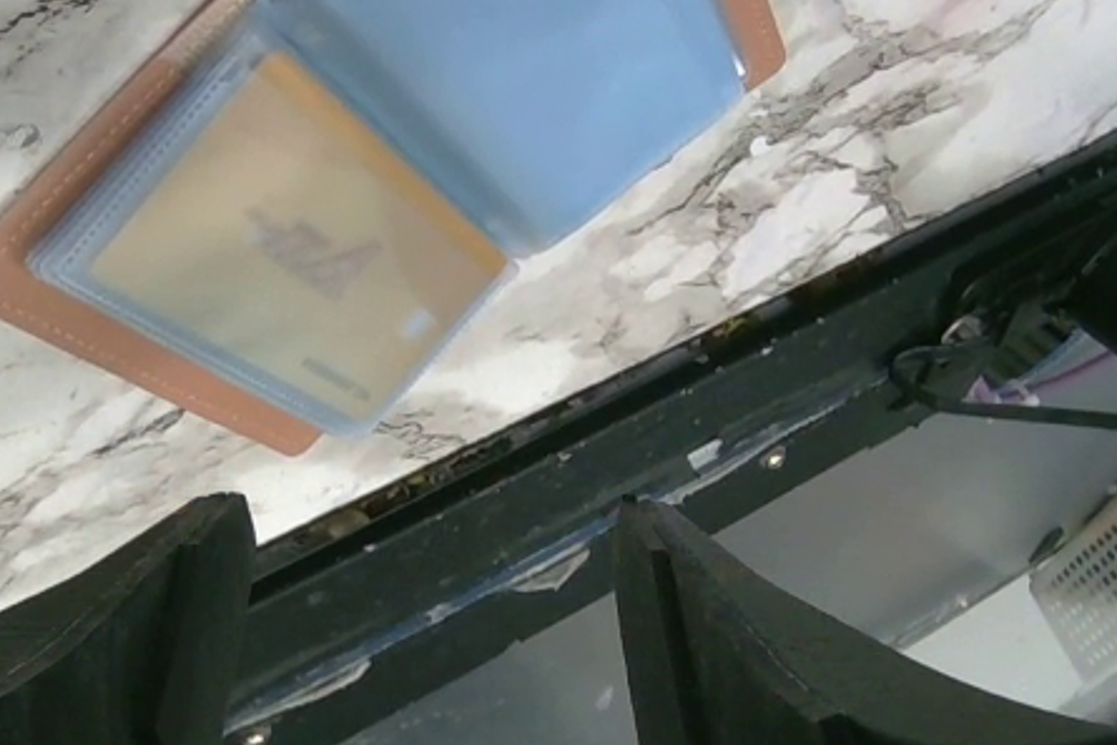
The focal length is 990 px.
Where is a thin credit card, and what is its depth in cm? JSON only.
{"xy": [284, 252], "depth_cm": 20.1}
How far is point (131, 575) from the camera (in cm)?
10.7
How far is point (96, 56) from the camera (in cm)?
16.8
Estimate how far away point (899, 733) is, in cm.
6.2
